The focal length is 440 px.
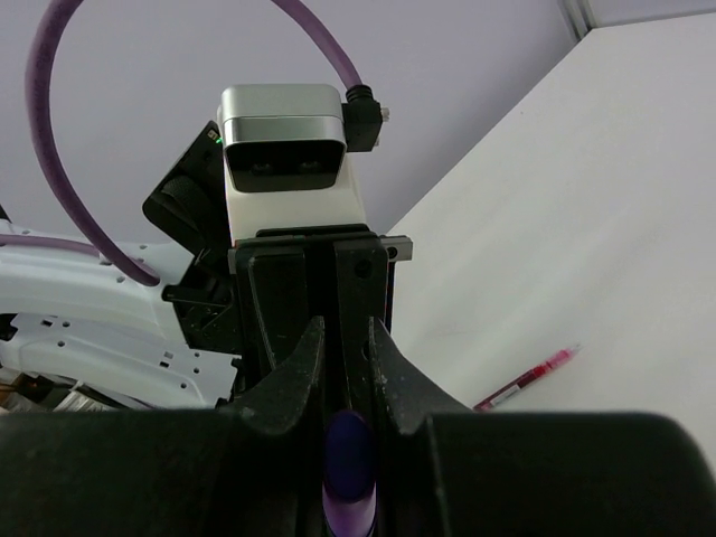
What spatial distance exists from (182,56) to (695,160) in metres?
0.626

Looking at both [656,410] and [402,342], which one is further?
[402,342]

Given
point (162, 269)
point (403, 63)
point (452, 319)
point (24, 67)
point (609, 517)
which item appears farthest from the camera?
point (403, 63)

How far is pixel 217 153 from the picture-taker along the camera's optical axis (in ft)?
0.758

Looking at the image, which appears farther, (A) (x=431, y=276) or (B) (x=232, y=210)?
(A) (x=431, y=276)

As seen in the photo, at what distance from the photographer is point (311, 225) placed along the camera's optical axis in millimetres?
188

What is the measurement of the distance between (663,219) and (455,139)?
1.389 ft

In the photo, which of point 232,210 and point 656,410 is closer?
point 232,210

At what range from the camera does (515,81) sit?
0.777m

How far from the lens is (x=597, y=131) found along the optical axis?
0.560 meters

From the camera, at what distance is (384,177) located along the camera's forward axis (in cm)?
76.2

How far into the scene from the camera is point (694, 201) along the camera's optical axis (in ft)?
1.345

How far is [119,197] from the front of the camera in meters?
0.635

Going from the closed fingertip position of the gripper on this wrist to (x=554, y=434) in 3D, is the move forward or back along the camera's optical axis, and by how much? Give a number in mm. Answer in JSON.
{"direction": "back", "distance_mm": 116}

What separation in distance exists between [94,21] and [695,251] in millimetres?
715

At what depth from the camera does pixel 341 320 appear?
17.3 centimetres

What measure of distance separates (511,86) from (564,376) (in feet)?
1.921

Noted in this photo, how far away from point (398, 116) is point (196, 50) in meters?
0.323

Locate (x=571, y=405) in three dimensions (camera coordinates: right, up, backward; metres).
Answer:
(0.181, -0.114, -0.365)

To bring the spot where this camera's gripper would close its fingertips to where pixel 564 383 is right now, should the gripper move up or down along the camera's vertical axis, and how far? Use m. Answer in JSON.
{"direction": "down", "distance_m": 0.079}

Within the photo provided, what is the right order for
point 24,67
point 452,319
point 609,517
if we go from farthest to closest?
point 24,67 > point 452,319 > point 609,517

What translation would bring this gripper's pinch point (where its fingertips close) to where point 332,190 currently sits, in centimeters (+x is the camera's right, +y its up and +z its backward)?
(-0.8, 5.4, -3.5)

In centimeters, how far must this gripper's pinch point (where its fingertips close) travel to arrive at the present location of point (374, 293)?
2.9

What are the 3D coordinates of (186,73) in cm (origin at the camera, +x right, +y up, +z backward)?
(-23.5, 27.2, -60.1)

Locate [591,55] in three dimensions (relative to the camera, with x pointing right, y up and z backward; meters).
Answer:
(0.370, 0.337, -0.681)

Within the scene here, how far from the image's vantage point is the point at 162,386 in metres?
0.396

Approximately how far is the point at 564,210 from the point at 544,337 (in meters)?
0.171
